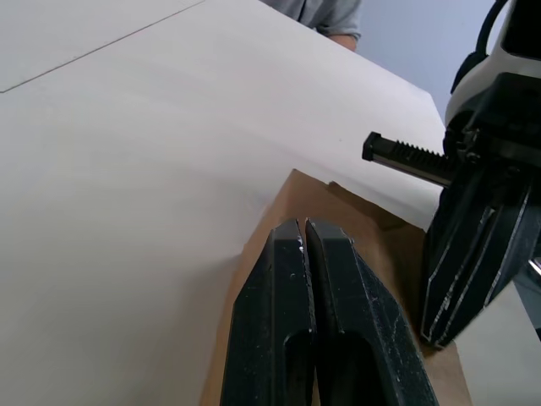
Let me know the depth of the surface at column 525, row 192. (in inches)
Roughly 4.1 inches
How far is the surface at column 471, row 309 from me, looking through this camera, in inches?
Roughly 3.7 inches
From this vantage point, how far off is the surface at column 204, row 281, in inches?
Roughly 5.6 inches
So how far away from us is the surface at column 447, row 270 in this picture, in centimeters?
Roughly 9.9 centimeters
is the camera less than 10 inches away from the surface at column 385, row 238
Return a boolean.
True
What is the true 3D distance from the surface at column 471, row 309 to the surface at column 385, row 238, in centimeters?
Roughly 3.6 centimeters
